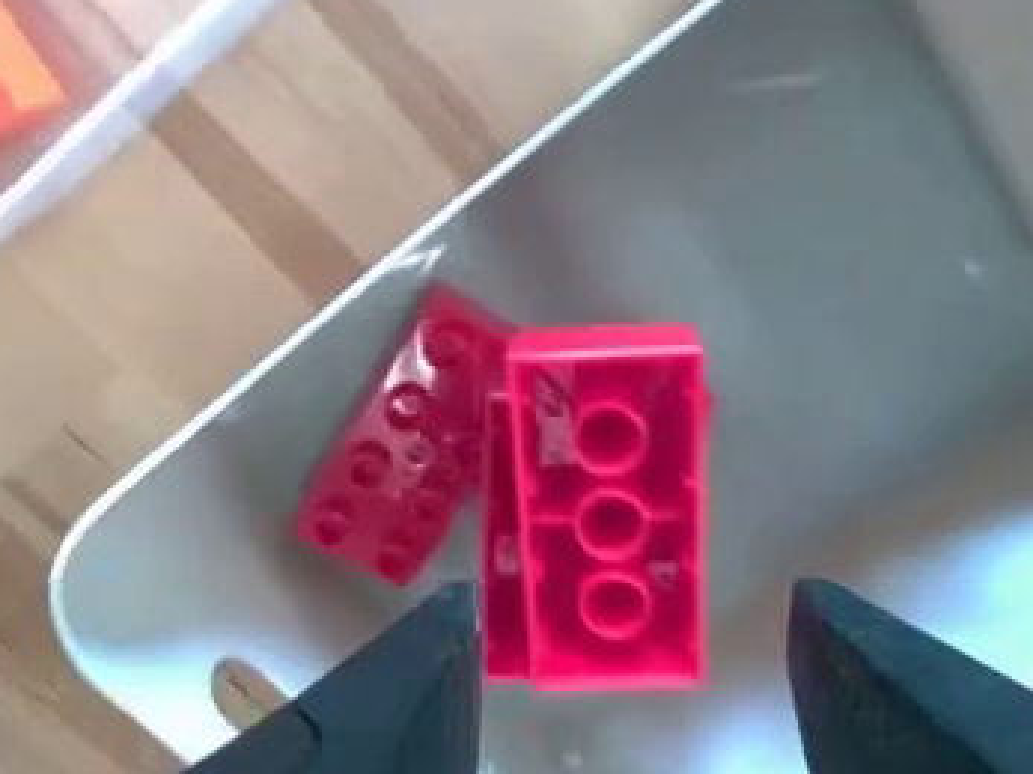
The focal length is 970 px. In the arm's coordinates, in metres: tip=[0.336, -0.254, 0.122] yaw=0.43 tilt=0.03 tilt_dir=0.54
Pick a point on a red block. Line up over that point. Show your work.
Red block: at (605, 379)
Where the gripper would land: (613, 459)
Error right in the picture ≈ -0.001 m
Error up in the picture ≈ 0.012 m
Picture right, in the arm's axes = (cos(yaw), sin(yaw)) = (cos(0.43), sin(0.43)) = (0.909, 0.417)
Picture up, in the arm's axes = (-sin(yaw), cos(yaw)) = (-0.417, 0.909)
Move = error right × picture right + error up × picture up = -0.001 × (0.909, 0.417) + 0.012 × (-0.417, 0.909) = (-0.006, 0.010) m
Goal = tip + move = (0.336, -0.254) + (-0.006, 0.010) = (0.330, -0.244) m
Distance to move = √((-0.006)² + 0.010²) = 0.012 m
Lined up already (within 0.02 m)? 0.012 < 0.02, so yes
